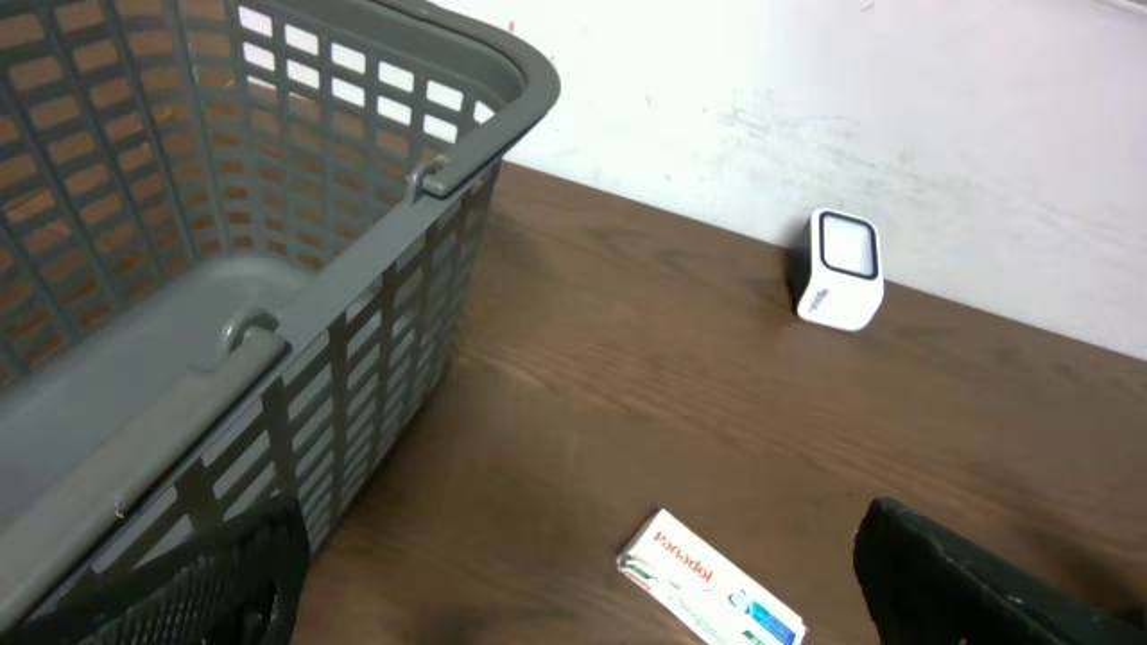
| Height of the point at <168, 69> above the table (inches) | 8 |
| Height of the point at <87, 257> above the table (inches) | 4 |
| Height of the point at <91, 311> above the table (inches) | 2 |
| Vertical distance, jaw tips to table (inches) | 13 |
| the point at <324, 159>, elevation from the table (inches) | 6 |
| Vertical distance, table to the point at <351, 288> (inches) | 10 |
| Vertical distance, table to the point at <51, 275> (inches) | 4 |
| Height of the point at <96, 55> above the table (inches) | 8 |
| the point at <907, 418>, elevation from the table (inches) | 0 |
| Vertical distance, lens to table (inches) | 16 |
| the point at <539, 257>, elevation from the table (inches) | 0 |
